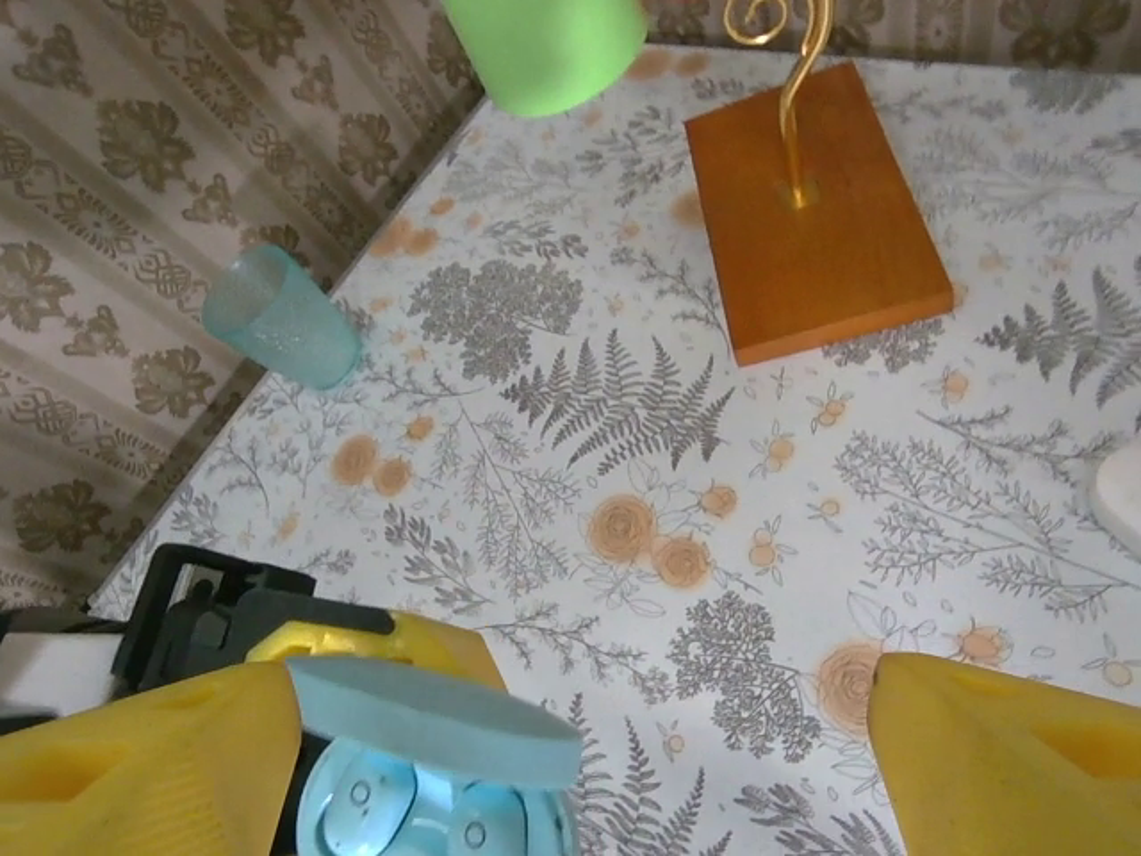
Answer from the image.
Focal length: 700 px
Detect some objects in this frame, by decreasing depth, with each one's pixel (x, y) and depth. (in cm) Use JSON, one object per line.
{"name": "teal plastic cup", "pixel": [264, 305], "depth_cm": 50.8}
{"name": "wooden stand", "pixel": [861, 257], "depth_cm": 40.1}
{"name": "green cup", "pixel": [532, 57], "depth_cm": 30.3}
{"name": "white object", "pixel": [61, 674], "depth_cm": 15.6}

